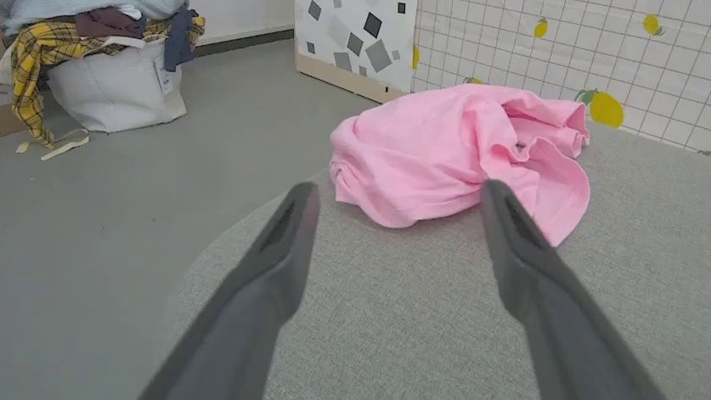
**Question:** Could you figure out which of the surface at (265,65) and the surface at (424,42) is farther away?
**Answer:** The surface at (265,65)

**Question:** Between the surface at (98,68) and the surface at (424,42), what's the distance? Roughly is fine.
**Answer:** Around 882 mm

**Question:** Distance of the surface at (240,14) from the lens? Roughly is fine.
**Answer:** Around 1770 mm

**Question:** Which of the surface at (411,367) and the surface at (640,81) is the camera farther from?
**Answer:** The surface at (640,81)

**Question:** What is the Euclidean distance between the surface at (265,65) and the surface at (665,381)? Roughly is fine.
**Answer:** Around 1717 mm

